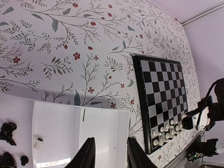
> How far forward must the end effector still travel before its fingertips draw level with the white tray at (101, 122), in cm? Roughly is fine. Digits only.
12
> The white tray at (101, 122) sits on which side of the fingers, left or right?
left
